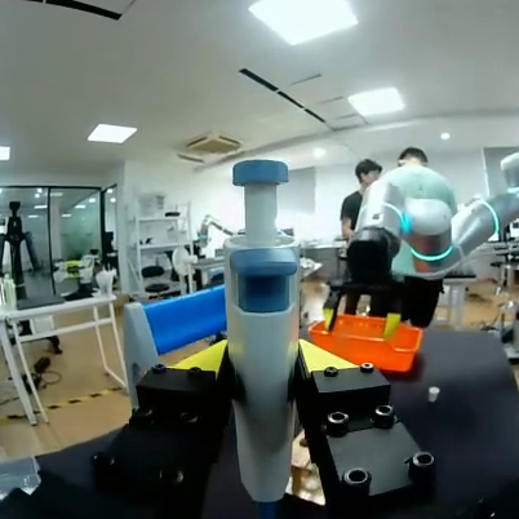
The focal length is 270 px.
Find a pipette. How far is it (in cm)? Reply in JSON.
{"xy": [261, 329], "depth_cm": 8.7}
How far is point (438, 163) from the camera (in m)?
4.327
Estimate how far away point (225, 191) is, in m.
6.361
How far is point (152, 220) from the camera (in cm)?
459.0
